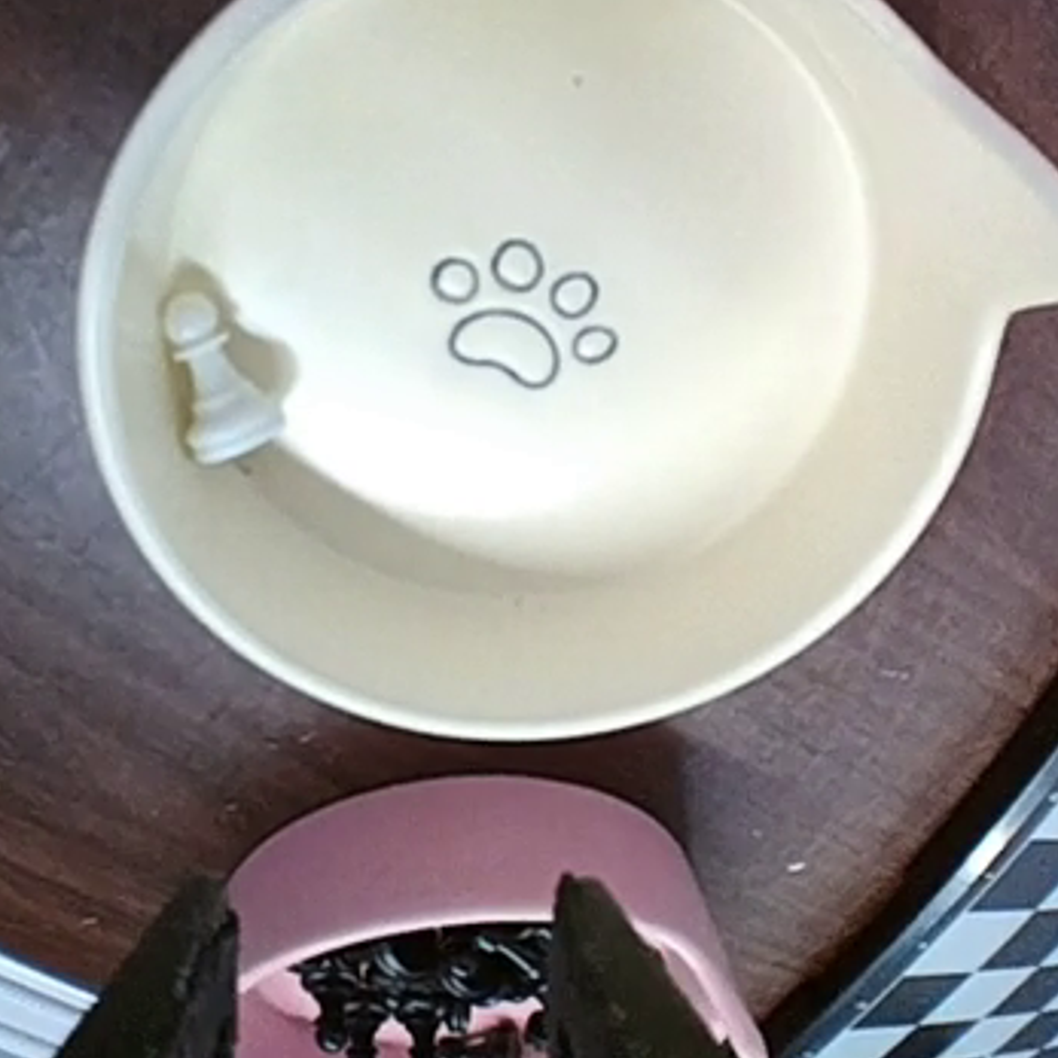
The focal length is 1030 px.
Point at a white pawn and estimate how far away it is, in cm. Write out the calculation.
Pixel: (239, 416)
Opposite edges: (169, 300), (246, 453)
Apparent size = √((246 − 169)² + (453 − 300)²) = 171 px
Physical size ≈ 2.6 cm
Distance from the camera = focal length × physical size ÷ apparent size = 1030 × 2.6 ÷ 171 = 15.7 cm
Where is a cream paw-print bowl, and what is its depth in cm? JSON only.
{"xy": [611, 254], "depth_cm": 15.1}
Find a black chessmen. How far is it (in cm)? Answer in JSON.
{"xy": [422, 980], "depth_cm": 20.6}
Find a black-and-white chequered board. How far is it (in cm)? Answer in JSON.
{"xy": [1050, 974], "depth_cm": 25.6}
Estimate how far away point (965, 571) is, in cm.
19.5
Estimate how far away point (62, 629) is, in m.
0.193
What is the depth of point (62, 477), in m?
0.178
